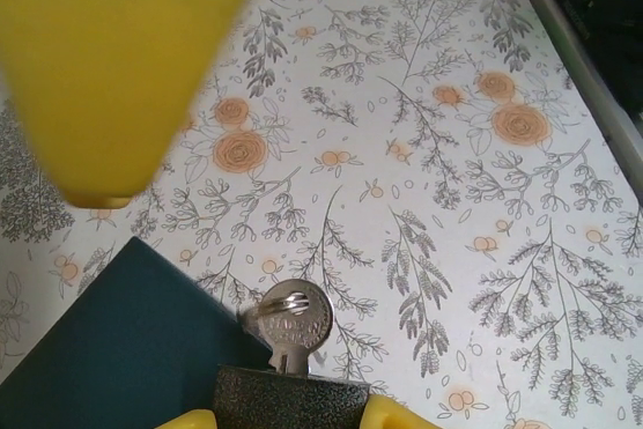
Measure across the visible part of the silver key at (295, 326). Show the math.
True size ≈ 1.6 cm
Endpoints: (257, 321), (330, 332)
Apparent size = √((330 − 257)² + (332 − 321)²) = 74 px
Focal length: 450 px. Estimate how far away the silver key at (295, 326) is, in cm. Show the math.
Depth = focal length × true size ÷ apparent size = 450 × 1.6 ÷ 74 = 9.7 cm
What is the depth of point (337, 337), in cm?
25.9
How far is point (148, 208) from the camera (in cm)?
30.9
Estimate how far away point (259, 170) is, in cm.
31.7
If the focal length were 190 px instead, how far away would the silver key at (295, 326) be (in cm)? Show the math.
Depth = focal length × true size ÷ apparent size = 190 × 1.6 ÷ 74 = 4.1 cm
